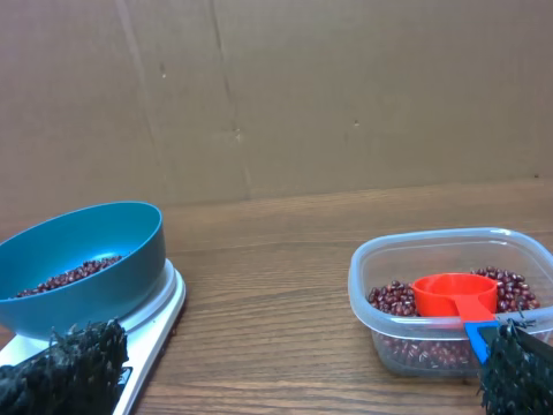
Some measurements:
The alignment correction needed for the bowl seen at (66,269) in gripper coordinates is 0.274 m to the left and 0.165 m down.
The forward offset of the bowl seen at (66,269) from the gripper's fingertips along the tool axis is 0.274 m.
